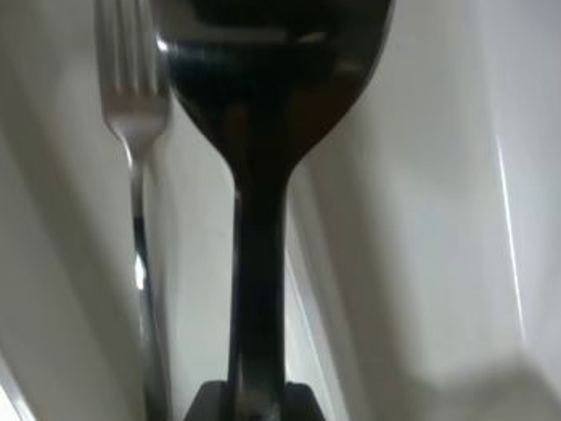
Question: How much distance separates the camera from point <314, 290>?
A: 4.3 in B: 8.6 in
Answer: B

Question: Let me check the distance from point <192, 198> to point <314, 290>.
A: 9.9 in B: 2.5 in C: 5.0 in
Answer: B

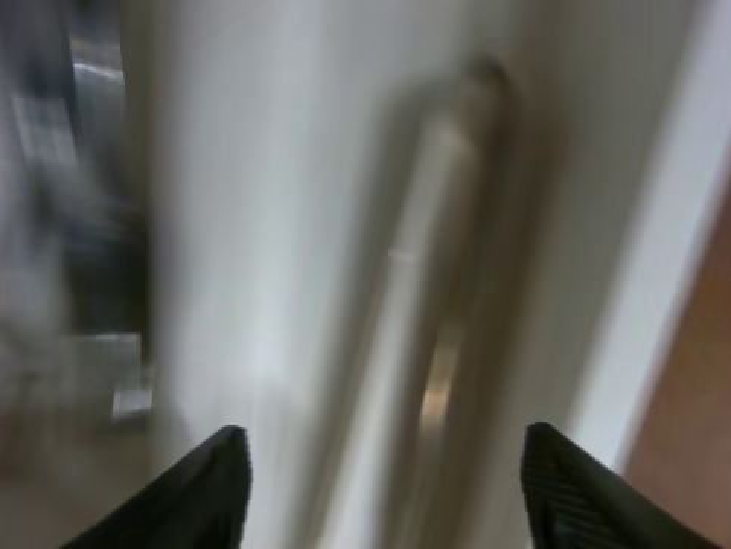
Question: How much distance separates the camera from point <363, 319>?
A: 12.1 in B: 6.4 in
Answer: B

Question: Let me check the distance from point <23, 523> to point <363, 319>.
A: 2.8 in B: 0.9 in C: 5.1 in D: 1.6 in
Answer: C

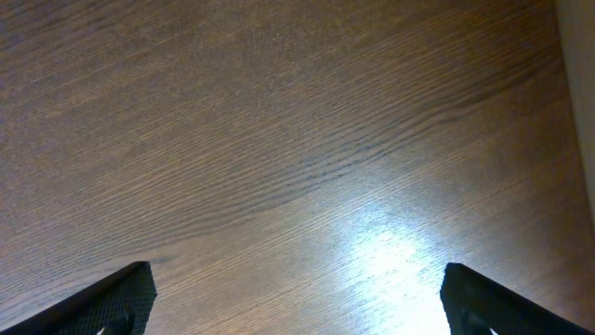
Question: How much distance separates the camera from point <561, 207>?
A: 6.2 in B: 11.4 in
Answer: B

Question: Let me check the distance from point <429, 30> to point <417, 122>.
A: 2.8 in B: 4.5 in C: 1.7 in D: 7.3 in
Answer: A

